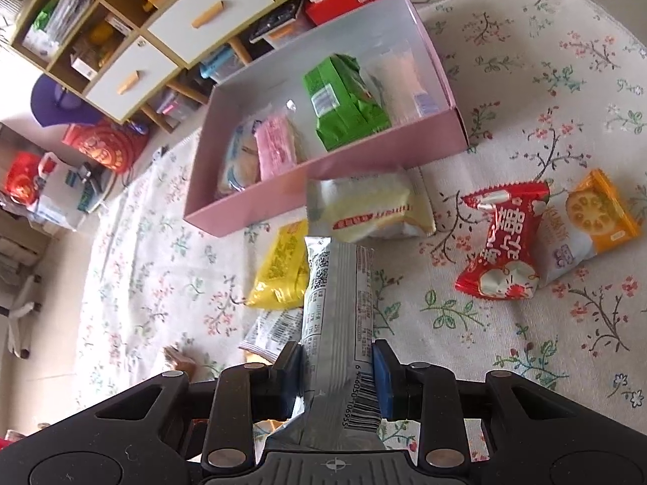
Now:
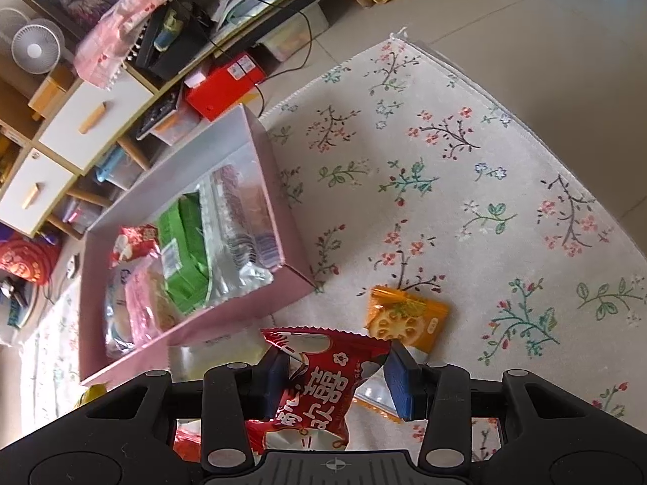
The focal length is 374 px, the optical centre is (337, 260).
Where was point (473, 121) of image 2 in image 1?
[616, 48]
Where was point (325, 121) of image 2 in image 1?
[481, 22]
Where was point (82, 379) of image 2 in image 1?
[186, 215]
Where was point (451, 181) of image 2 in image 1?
[597, 87]
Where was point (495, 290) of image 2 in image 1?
[634, 175]
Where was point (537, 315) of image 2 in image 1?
out of view
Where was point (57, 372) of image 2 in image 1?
[143, 225]
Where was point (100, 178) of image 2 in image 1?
[203, 75]
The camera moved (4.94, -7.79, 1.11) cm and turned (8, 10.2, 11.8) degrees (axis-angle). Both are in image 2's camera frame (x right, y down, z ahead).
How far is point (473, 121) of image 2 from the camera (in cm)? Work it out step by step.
In image 1: (616, 48)
Lens distortion: too large to triangulate
Depth ≈ 25.3 cm
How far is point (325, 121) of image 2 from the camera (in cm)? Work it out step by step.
In image 1: (481, 22)
Lens distortion: too large to triangulate
Depth ≈ 32.5 cm
